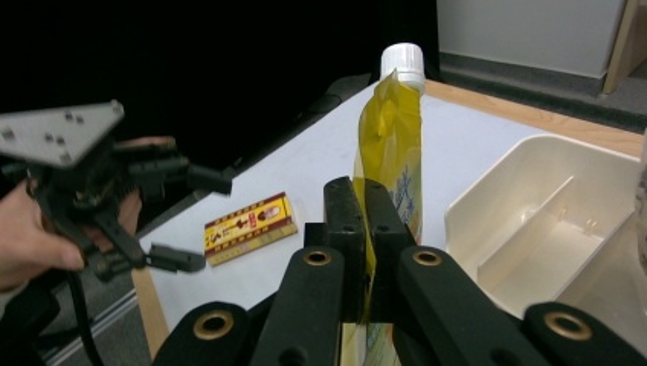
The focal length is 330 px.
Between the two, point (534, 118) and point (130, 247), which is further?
point (534, 118)

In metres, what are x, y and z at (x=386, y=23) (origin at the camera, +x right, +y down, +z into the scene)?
(0.274, -0.678, 1.407)

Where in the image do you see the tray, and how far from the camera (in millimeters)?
(550, 221), 300 millimeters

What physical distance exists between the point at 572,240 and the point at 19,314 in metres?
0.618

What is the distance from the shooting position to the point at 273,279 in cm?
38.2

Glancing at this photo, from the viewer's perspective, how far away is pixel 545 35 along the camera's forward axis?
1.260 meters

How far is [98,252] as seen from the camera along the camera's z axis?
9.24 inches

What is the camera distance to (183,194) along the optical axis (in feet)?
5.089

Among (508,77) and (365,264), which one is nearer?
(365,264)

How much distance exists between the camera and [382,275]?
0.080m

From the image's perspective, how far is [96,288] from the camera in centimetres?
139.5

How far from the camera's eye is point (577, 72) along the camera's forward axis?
4.146ft

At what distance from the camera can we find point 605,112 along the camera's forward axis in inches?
47.04

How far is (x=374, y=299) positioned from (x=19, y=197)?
0.284 m

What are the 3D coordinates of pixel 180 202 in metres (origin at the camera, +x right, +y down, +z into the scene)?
(-0.668, 0.091, 1.560)

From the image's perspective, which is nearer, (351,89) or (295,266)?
(295,266)

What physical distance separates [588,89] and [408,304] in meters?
1.609

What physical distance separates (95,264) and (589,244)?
0.403 metres
